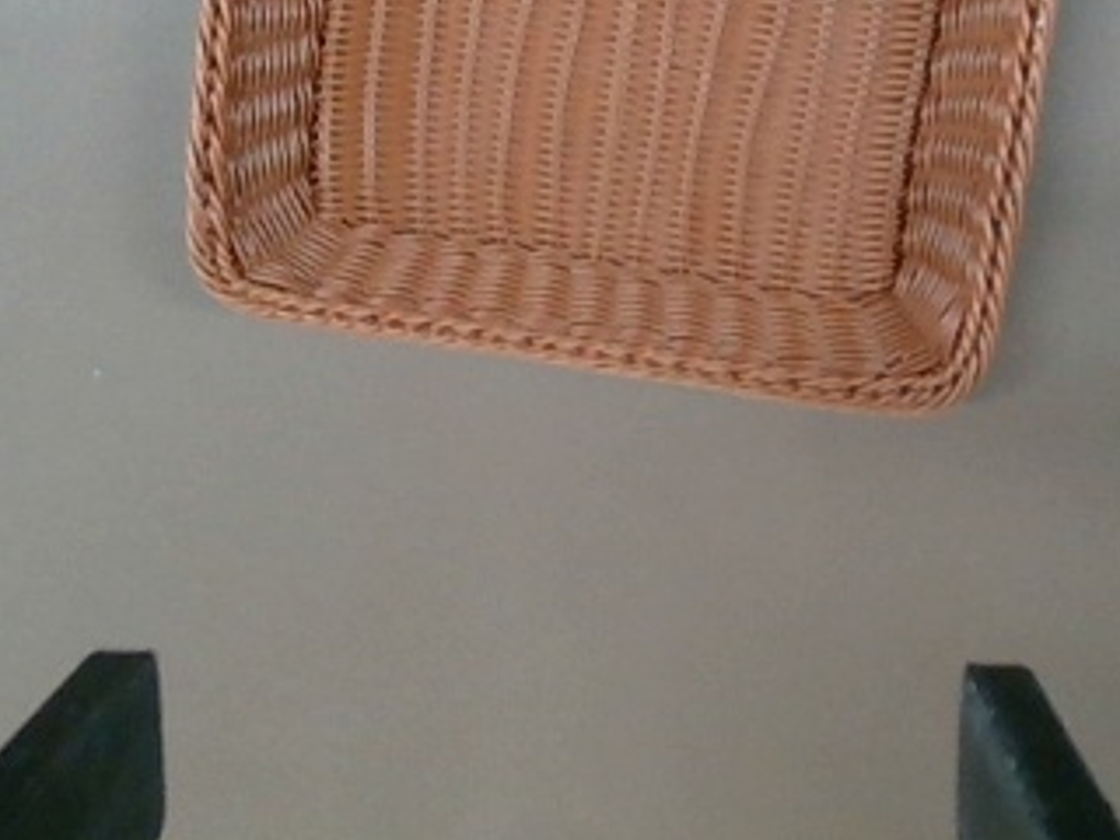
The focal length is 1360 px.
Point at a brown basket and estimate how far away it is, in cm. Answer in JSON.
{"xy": [236, 36], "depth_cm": 56.8}
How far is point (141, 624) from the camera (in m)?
0.670
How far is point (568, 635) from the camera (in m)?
0.661
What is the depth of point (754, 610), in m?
0.655
